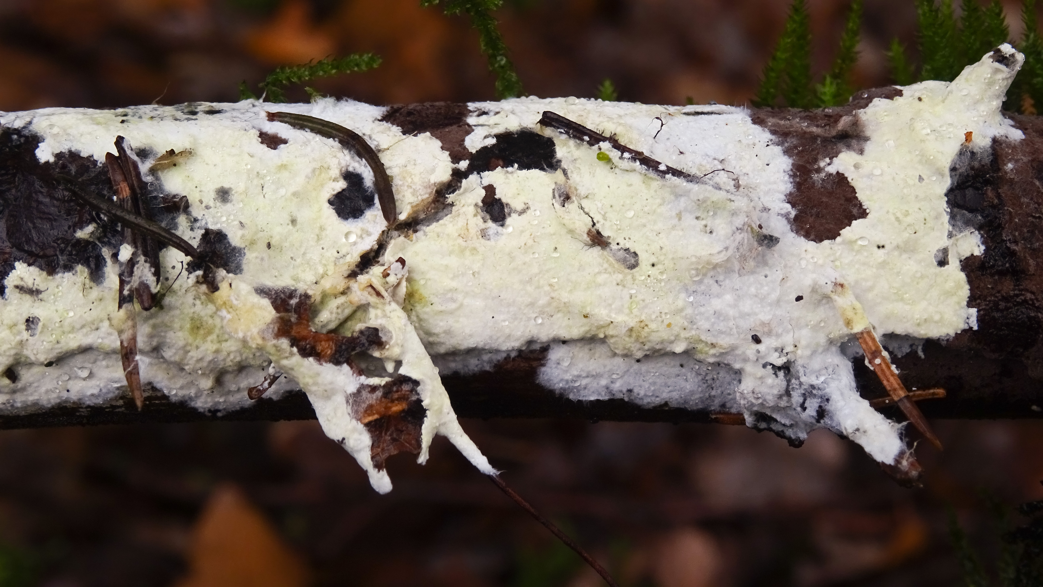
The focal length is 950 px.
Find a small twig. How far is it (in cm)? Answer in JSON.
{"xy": [873, 403], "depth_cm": 10.0}
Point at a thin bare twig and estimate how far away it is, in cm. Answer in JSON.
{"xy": [618, 146], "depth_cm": 9.9}
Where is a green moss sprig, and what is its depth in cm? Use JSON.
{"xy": [308, 75], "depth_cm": 13.0}
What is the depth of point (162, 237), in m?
0.09
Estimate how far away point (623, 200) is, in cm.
9.8
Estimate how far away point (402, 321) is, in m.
0.09
